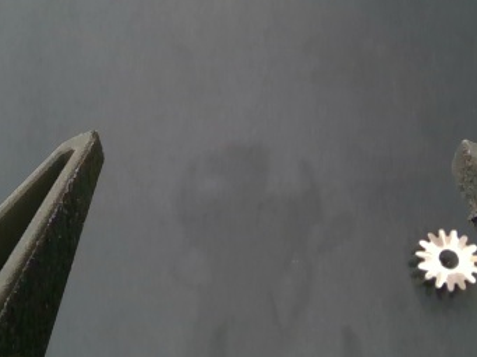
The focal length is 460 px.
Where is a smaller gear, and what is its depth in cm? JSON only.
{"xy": [451, 262], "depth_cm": 38.1}
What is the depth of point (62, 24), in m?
0.55
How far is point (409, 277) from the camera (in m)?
0.39
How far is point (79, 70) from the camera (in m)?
0.52
